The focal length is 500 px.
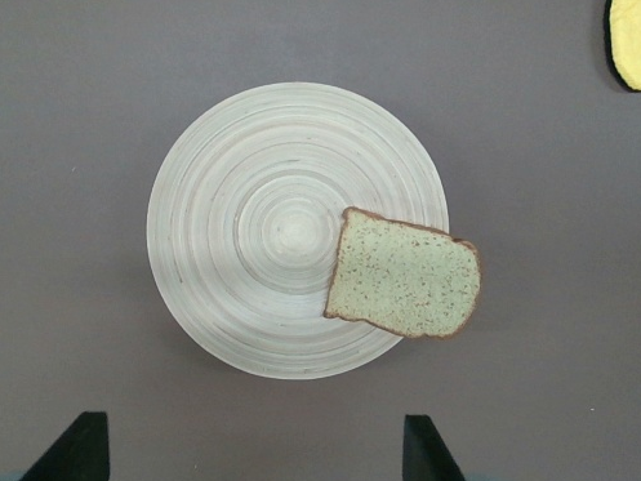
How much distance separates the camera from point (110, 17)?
19.10 inches

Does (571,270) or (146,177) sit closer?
(146,177)

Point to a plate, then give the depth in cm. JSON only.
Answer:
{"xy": [261, 268], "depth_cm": 52.9}

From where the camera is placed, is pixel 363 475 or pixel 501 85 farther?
pixel 363 475

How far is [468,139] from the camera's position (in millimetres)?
529

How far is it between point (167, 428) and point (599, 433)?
494mm

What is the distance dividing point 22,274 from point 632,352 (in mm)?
675

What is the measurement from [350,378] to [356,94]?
1.007ft

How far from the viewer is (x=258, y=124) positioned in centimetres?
48.8

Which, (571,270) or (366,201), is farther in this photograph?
(571,270)

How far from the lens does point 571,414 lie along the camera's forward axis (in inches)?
22.94

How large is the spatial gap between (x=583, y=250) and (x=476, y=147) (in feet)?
0.529

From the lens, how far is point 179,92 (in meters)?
0.504

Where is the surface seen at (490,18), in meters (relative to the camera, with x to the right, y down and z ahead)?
(0.171, -0.224, 0.510)

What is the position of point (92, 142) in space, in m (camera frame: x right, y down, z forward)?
(-0.238, -0.102, 0.505)

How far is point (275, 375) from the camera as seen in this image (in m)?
0.518

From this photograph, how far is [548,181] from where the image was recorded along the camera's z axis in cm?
53.7

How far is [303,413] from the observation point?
1.867 feet
